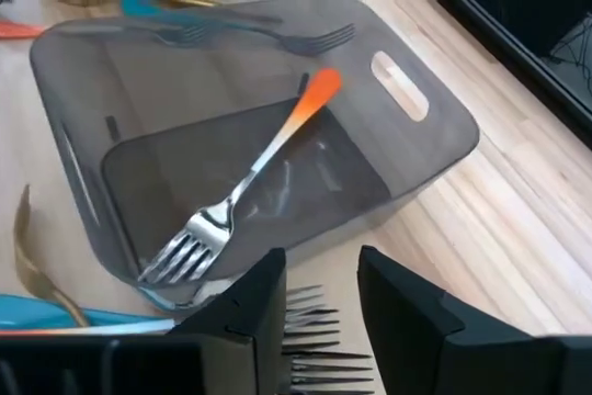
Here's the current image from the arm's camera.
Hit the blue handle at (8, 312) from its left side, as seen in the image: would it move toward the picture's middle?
Yes.
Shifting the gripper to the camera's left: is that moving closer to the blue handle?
Yes.
